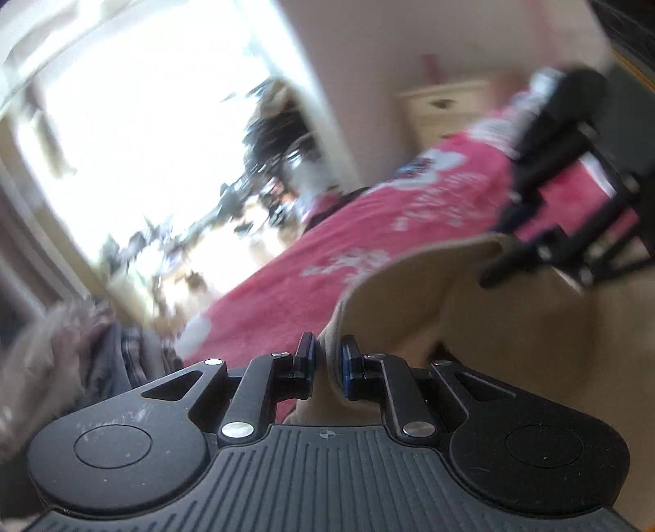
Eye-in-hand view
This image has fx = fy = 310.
> Quick check: how far is the spot at pixel (260, 189) from the spot at pixel (545, 165) in feet?
6.1
> what depth is the spot at pixel (545, 165) at
Use feet.
0.5
> If you measured from the camera, would the spot at pixel (284, 63) or the spot at pixel (290, 284) be closer?
spot at pixel (290, 284)
> What is the Euclidean distance between the spot at pixel (375, 113) and the spot at pixel (545, 237) in feet?
4.8
> Give me the direct distance from the spot at pixel (146, 236) to the spot at pixel (290, 284). Use feet.
4.4
> Depth reading at the spot at pixel (260, 189) in feet?
6.1
> For the spot at pixel (146, 236) and the spot at pixel (545, 237), which is farther from the camera?
spot at pixel (146, 236)
